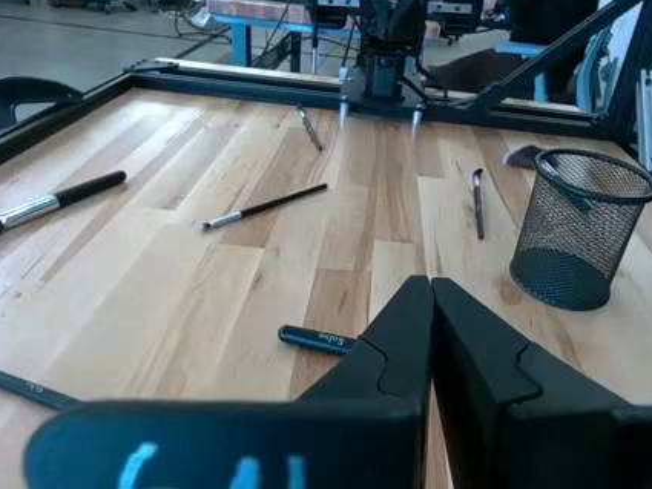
[request] Which side border of the image, left or right, has less space between it and the silver ferrule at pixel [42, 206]?
[reply] left
[request] From the camera's view, which way, right or left, would the silver ferrule need to slide to meet the gripper?
[reply] right
